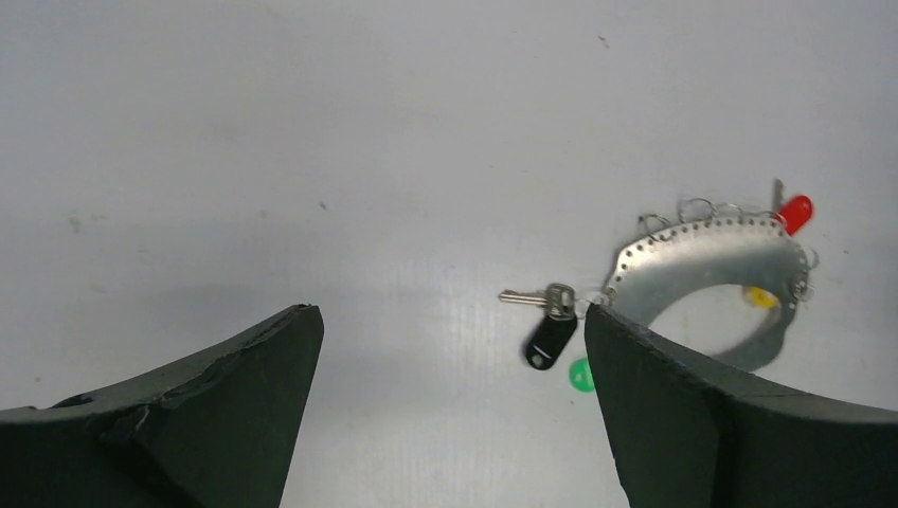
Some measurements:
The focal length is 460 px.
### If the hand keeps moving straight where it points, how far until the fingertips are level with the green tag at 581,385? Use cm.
5.3 cm

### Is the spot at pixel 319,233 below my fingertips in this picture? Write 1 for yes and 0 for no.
0

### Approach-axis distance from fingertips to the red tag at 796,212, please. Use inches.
7.1 in

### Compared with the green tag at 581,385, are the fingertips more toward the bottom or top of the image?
top

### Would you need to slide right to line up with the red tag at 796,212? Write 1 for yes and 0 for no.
1

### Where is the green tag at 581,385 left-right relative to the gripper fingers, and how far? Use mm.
right by 88 mm

